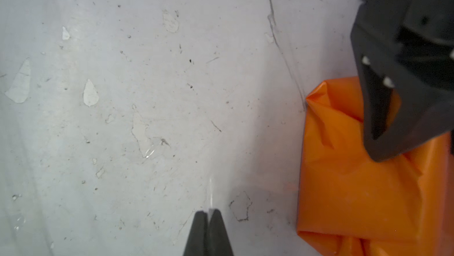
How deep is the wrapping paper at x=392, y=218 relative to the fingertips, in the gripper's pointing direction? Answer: Roughly 1.4 cm ahead of the tips.
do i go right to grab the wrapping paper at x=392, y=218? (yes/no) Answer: yes
